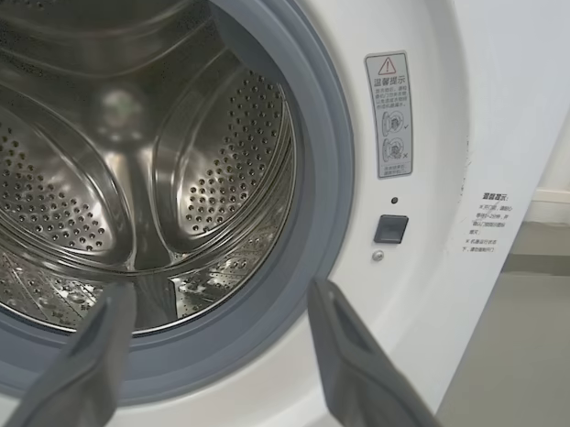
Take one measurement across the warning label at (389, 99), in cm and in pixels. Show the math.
Real size ≈ 8.0 cm
Opposite edges: (385, 54), (398, 175)
Apparent size = sqrt((398 - 385)^2 + (175 - 54)^2) = 122 px
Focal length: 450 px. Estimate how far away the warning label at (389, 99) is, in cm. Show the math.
Distance from the camera = focal length * real size / apparent size = 450 * 8.0 / 122 = 29.5 cm
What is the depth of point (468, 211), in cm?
30.7
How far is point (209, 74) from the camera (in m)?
0.568
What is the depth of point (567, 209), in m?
1.546
